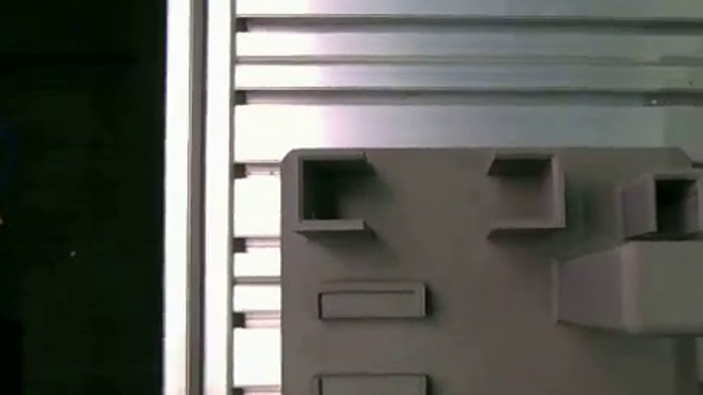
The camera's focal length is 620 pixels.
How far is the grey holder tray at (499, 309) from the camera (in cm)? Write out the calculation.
Physical span ≈ 21.5 cm
Edges: (284, 350), (694, 350)
Span in the image = 694 - 284 = 410 px
Depth = focal length · physical span / span in the image = 620 · 21.5 / 410 = 32.5 cm
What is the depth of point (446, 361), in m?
0.32
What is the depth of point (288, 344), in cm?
31.7
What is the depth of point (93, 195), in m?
1.13
